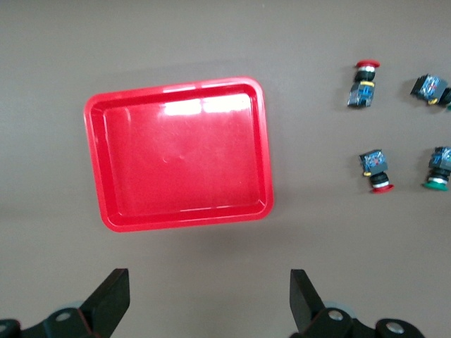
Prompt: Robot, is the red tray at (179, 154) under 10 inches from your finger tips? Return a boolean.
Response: false

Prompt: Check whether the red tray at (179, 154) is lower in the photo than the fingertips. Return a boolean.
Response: false

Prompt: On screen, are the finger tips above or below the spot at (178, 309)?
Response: above

